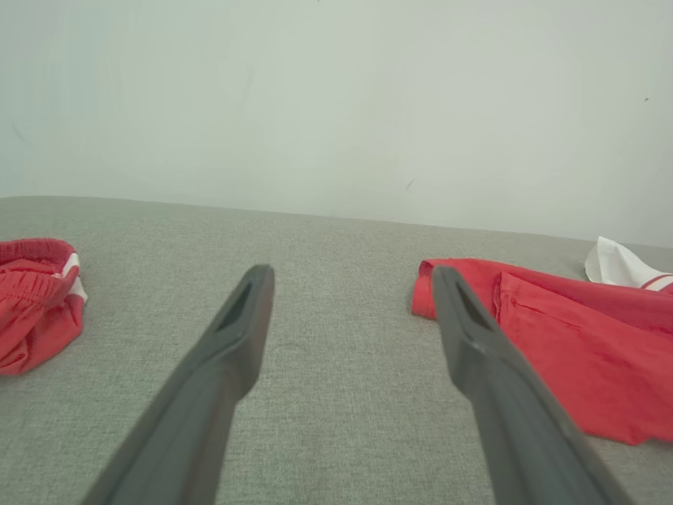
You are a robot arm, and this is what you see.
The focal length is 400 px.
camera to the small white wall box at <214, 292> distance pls I'd need a view that shows the small white wall box, and this one doesn't.
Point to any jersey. <629, 348>
